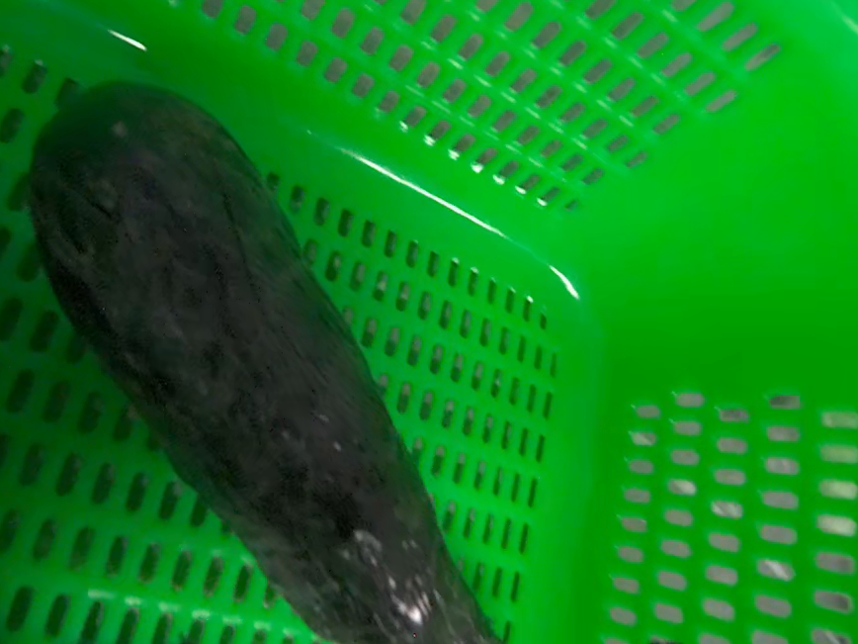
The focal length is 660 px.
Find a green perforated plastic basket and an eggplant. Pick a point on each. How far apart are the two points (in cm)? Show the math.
Green perforated plastic basket: at (582, 82), depth ≈ 14.4 cm
Eggplant: at (194, 301), depth ≈ 10.8 cm
Difference across the image ≈ 8.4 cm
Depth difference = 14.4 − 10.8 = 3.6 cm
Straight-line distance = √(difference across the image² + depth difference²) = √(8.4² + 3.6²) = 9.1 cm
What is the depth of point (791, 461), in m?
0.14
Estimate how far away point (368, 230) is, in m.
0.17
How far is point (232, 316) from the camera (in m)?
0.11
